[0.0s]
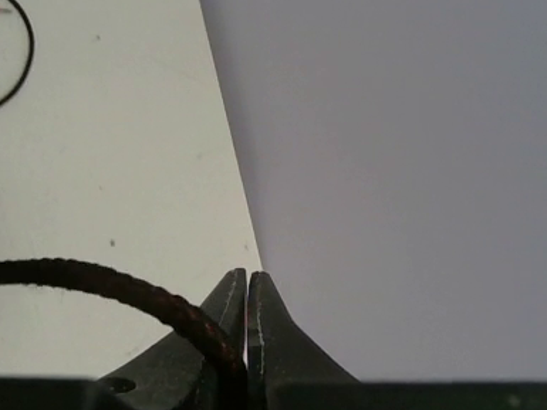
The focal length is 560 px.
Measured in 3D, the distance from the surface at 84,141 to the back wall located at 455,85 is 14.4 inches.
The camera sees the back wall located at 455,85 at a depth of 21.7 inches.
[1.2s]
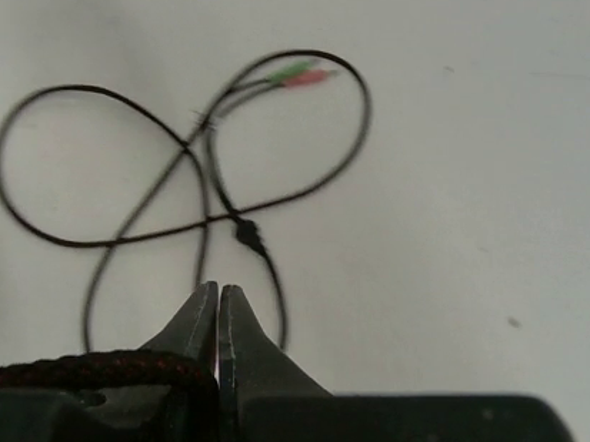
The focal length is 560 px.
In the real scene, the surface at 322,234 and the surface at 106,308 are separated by 6.3 inches, point to point.
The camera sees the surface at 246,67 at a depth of 17.5 inches.
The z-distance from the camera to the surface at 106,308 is 14.4 inches.
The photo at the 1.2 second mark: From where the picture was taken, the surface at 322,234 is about 16.0 inches away.
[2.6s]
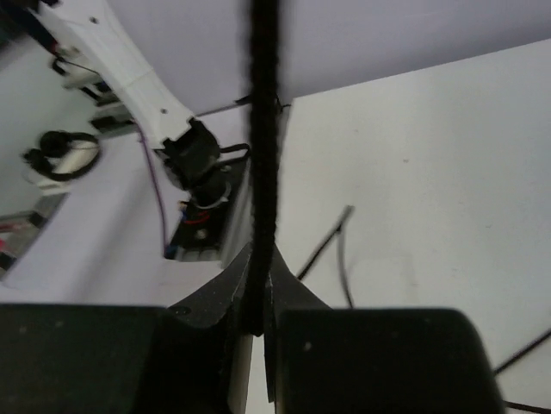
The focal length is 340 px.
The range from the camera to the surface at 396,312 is 1.3 inches.
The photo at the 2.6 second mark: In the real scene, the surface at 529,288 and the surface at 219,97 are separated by 27.3 inches, point to point.
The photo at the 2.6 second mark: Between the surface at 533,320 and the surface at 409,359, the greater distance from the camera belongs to the surface at 533,320.
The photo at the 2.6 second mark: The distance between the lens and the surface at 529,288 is 12.6 inches.
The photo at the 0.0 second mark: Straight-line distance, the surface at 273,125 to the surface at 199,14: 6.3 inches.
